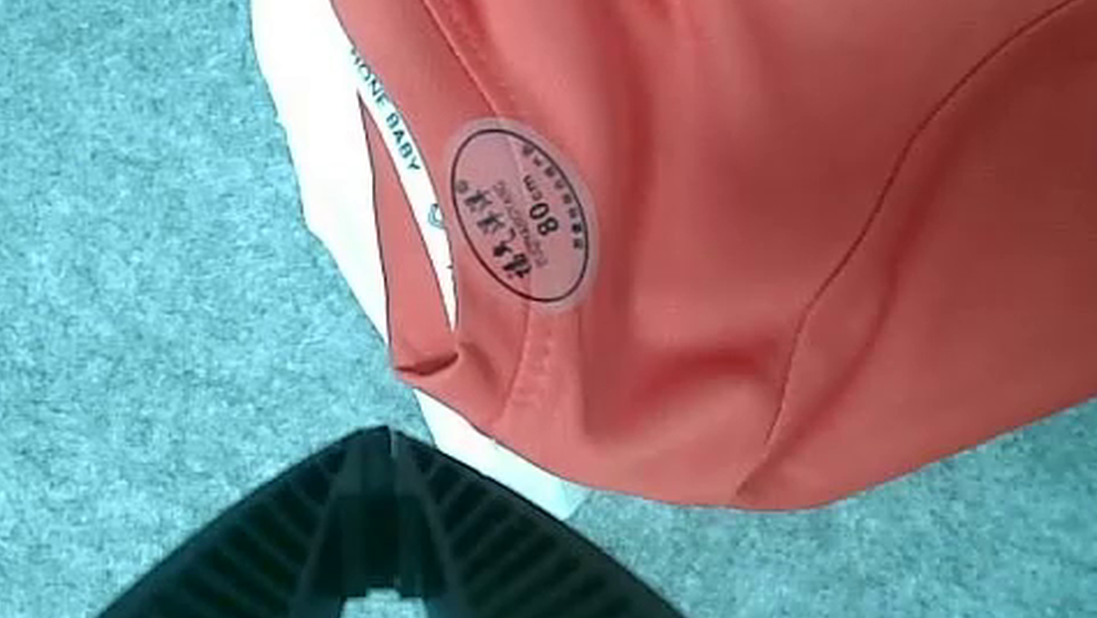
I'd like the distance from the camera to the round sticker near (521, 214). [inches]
7.4 inches
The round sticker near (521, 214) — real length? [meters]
0.033 meters
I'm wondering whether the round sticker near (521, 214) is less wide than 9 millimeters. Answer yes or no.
no
